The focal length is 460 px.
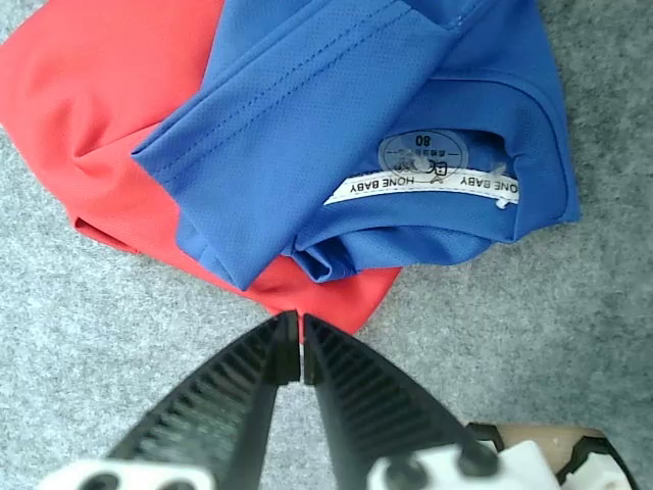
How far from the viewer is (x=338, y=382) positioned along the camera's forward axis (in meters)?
0.10

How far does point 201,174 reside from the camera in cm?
17.5

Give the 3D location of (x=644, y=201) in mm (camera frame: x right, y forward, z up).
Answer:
(138, 200, 19)

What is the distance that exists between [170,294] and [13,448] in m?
0.15

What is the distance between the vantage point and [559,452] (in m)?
0.23

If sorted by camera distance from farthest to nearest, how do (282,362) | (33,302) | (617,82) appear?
(33,302), (617,82), (282,362)

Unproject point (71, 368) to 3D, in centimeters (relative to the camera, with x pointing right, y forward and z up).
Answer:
(-14.2, 25.9, -6.8)

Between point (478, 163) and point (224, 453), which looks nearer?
point (224, 453)

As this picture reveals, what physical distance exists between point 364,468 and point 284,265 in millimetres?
134

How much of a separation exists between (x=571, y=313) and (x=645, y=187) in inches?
2.50

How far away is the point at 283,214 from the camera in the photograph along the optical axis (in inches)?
7.06

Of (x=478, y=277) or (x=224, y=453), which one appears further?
(x=478, y=277)

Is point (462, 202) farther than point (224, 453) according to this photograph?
Yes

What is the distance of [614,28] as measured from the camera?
0.613 feet

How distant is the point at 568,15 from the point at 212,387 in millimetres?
197

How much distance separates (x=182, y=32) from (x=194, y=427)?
153 millimetres

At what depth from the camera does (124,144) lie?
18.6cm

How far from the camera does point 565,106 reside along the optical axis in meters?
0.20

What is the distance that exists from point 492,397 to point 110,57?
0.751ft

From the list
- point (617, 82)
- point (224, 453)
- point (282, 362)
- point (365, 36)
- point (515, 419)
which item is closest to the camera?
point (224, 453)

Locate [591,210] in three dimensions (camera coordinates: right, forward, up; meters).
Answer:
(0.117, 0.204, 0.016)

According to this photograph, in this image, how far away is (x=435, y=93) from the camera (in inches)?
7.28

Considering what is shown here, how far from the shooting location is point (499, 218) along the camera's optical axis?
7.67 inches
